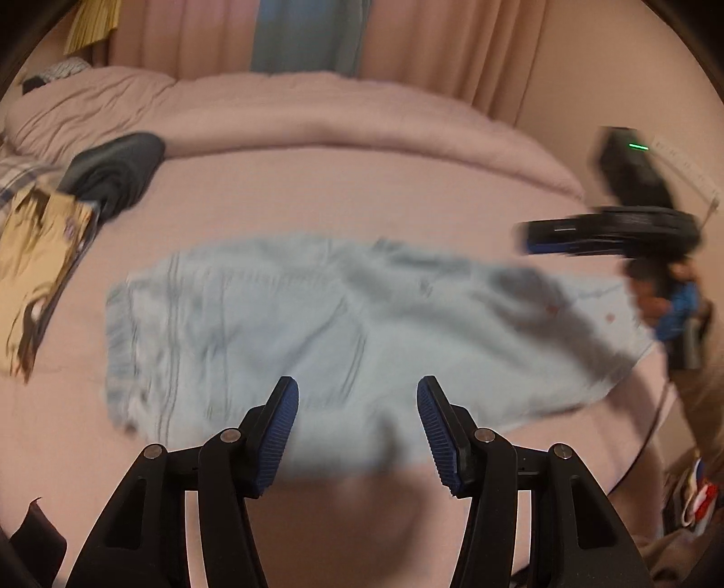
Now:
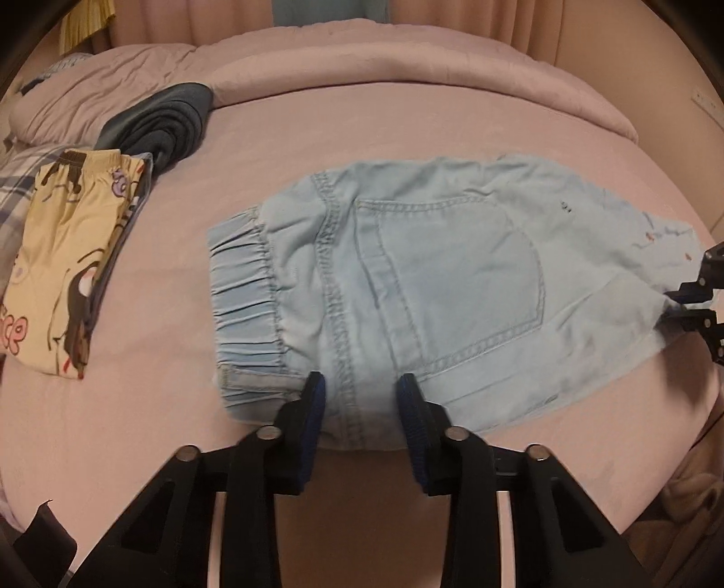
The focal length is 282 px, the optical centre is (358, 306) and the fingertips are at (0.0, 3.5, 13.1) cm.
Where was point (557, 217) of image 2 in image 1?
[407, 300]
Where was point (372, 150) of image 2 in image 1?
[266, 222]
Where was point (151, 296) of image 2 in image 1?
[80, 329]
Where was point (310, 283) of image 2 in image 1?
[158, 345]
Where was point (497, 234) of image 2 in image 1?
[326, 315]
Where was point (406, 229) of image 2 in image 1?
[244, 307]
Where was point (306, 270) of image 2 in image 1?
[156, 334]
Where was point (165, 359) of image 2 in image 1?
[82, 379]
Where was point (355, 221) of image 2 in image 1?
[202, 298]
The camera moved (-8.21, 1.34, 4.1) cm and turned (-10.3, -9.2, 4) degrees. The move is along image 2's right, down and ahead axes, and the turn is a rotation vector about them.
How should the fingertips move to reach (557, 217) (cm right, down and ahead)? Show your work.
Same point in image 1: (407, 300)
Lens distortion: too large to triangulate
Depth by eye ~ 16.9 cm
Right of the camera ~ 15.3 cm
Down from the camera ~ -6.9 cm
From the fingertips = (right, down, depth) - fingertips = (15.3, -6.9, 16.9) - (0.0, 3.5, 13.1) = (15.3, -10.4, 3.8) cm
Would the fingertips close on that exact spot? no
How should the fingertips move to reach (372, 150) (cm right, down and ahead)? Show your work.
Same point in image 1: (266, 222)
Lens distortion: too large to triangulate
Depth by eye ~ 25.5 cm
Right of the camera ~ 1.4 cm
Down from the camera ~ -16.0 cm
From the fingertips = (right, down, depth) - fingertips = (1.4, -16.0, 25.5) - (0.0, 3.5, 13.1) = (1.4, -19.5, 12.4) cm
Would the fingertips close on that exact spot? no
